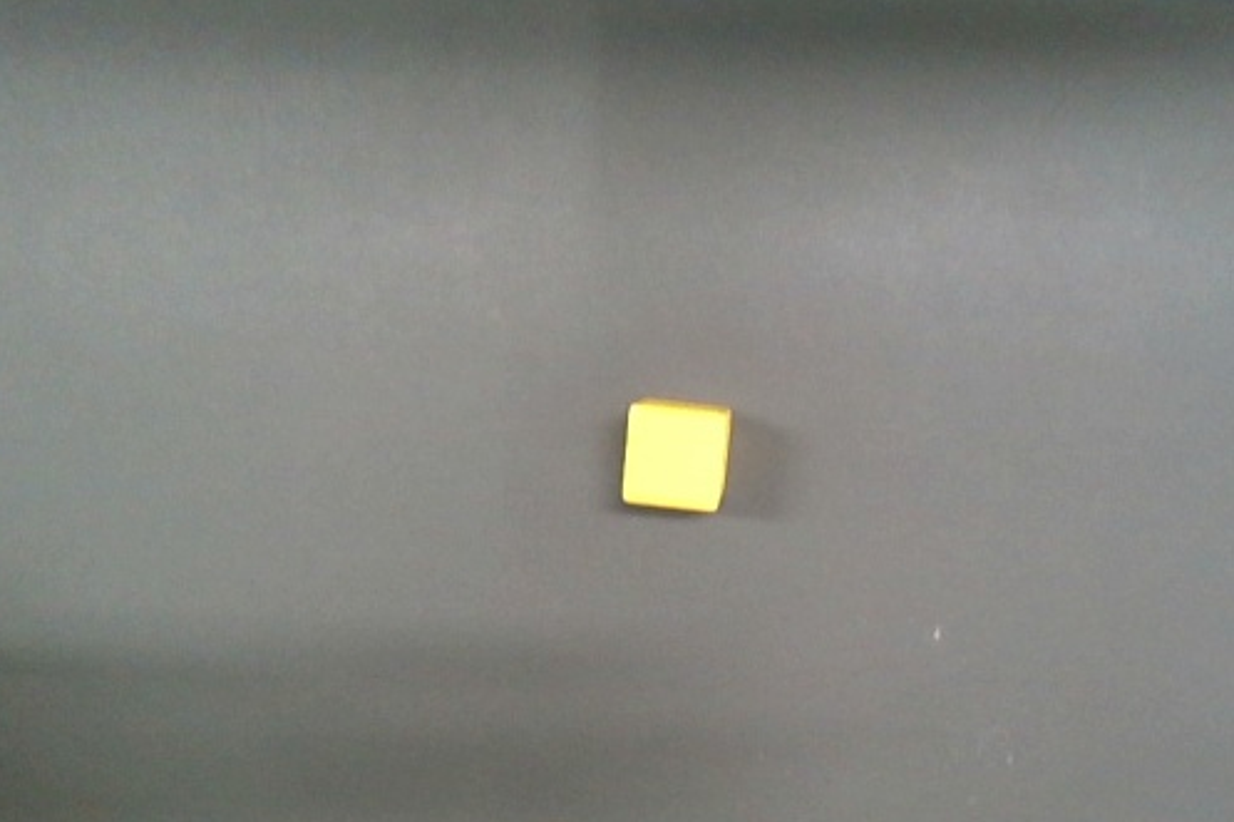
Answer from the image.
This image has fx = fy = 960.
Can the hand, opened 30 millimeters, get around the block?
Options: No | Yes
No
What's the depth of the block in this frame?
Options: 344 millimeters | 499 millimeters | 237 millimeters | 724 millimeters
499 millimeters
